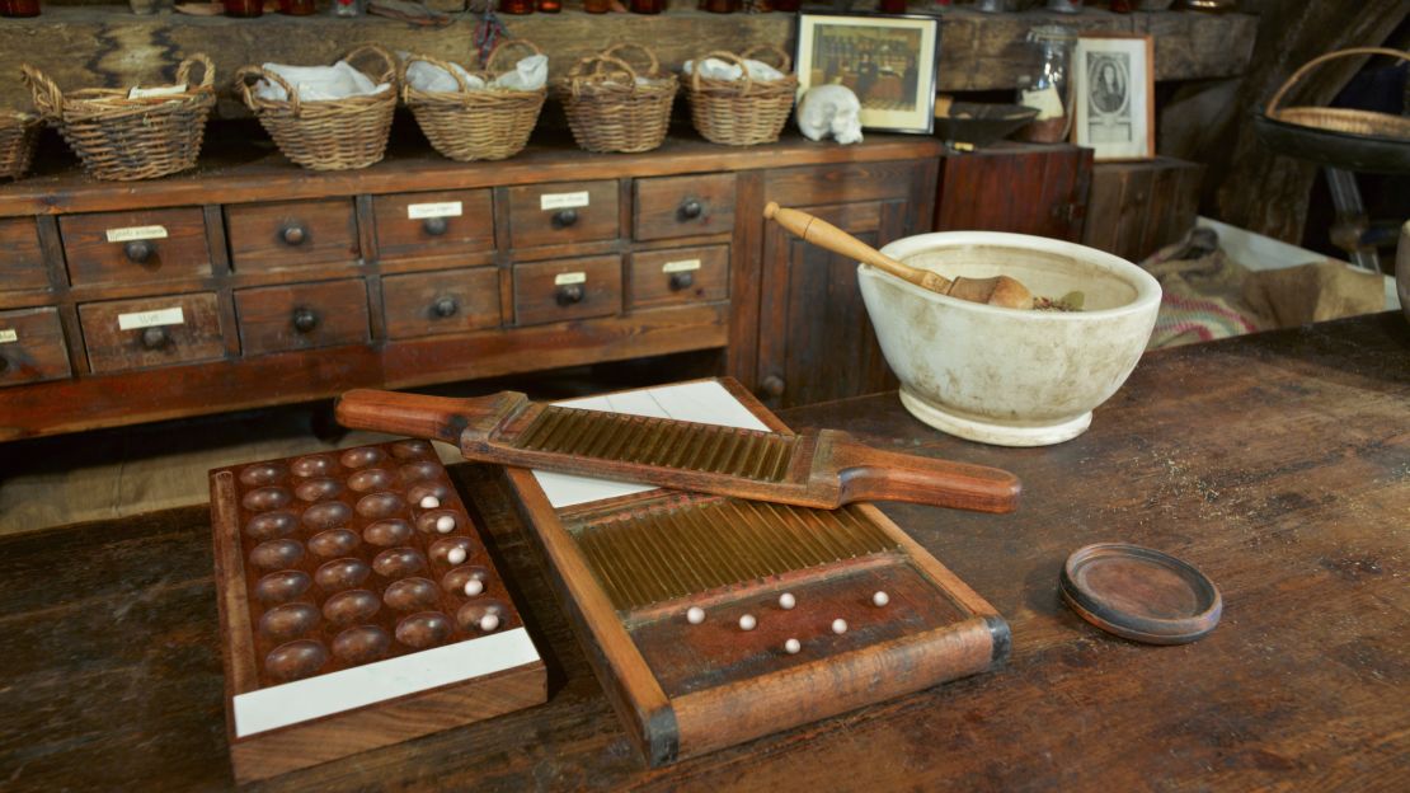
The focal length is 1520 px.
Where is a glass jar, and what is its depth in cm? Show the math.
Location: (1049, 85)
Opposite edges: (1046, 141), (1054, 26)
Span in pixels = sqrt((1054 - 1046)^2 + (141 - 26)^2) = 115 px
Real span ≈ 15.4 cm
Depth = focal length * real span / span in pixels = 1520 * 15.4 / 115 = 203.5 cm
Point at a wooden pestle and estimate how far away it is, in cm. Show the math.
Location: (894, 267)
Opposite edges: (765, 214), (1033, 306)
Span in pixels = sqrt((1033 - 765)^2 + (306 - 214)^2) = 283 px
Real span ≈ 20.0 cm
Depth = focal length * real span / span in pixels = 1520 * 20.0 / 283 = 107.4 cm
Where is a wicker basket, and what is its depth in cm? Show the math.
Location: (130, 123)
Opposite edges: (40, 112), (205, 126)
Span in pixels = sqrt((205 - 40)^2 + (126 - 112)^2) = 166 px
Real span ≈ 15.8 cm
Depth = focal length * real span / span in pixels = 1520 * 15.8 / 166 = 144.7 cm
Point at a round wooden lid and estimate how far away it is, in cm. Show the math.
Location: (1141, 592)
Opposite edges: (1062, 572), (1218, 615)
Span in pixels = sqrt((1218 - 1062)^2 + (615 - 572)^2) = 162 px
Real span ≈ 9.5 cm
Depth = focal length * real span / span in pixels = 1520 * 9.5 / 162 = 89.1 cm
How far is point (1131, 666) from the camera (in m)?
0.844
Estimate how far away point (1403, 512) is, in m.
1.001
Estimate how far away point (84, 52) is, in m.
1.584
